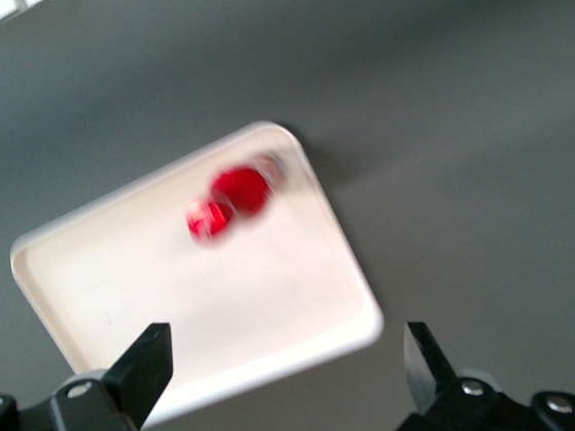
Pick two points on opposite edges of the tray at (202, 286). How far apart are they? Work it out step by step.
True size ≈ 28.9 cm
Opposite edges: (142, 178), (244, 390)
Size in the image = √((244 - 142)² + (390 - 178)²) = 235 px
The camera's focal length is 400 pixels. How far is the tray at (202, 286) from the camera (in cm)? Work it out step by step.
Depth = focal length × true size / size in the image = 400 × 28.9 / 235 = 49.2 cm
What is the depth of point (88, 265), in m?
0.472
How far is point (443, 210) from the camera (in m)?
0.433
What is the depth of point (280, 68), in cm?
41.2
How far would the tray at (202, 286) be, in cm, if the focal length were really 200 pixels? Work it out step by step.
Depth = focal length × true size / size in the image = 200 × 28.9 / 235 = 24.6 cm
